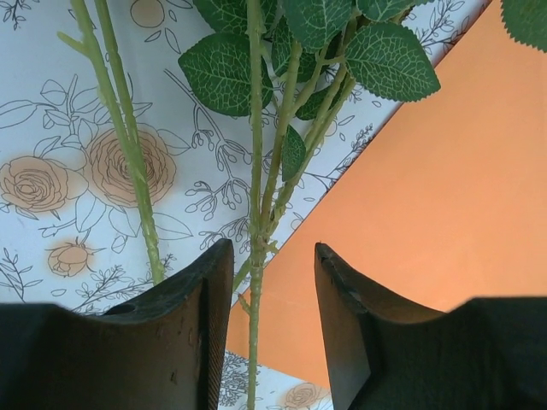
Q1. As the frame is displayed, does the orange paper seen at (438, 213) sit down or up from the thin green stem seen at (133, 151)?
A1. down

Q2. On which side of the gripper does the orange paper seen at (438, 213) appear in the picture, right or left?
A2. right

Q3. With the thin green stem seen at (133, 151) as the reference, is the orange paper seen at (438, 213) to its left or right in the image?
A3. right

